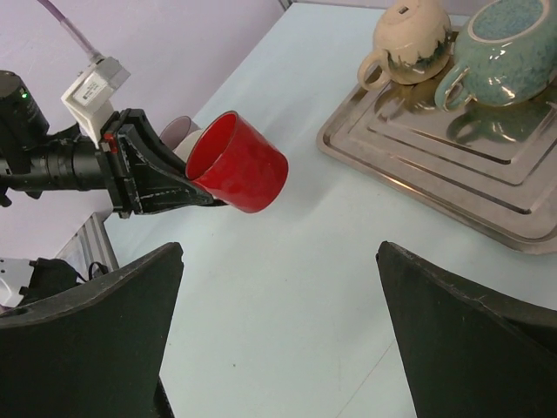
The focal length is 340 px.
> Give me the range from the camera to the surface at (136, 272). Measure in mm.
That's 106 mm.
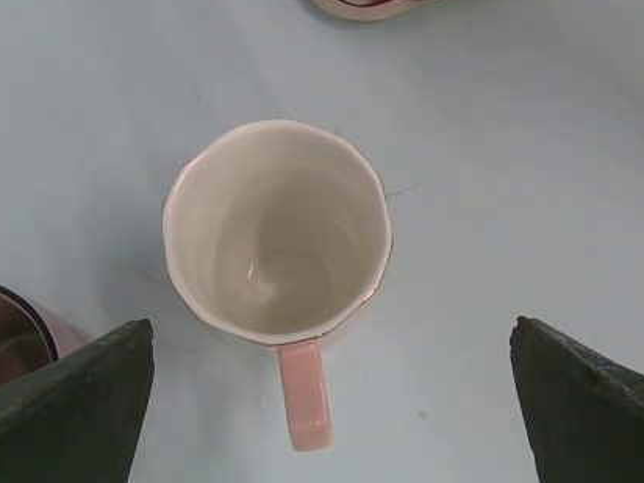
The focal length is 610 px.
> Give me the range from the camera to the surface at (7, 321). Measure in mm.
That's 279 mm.
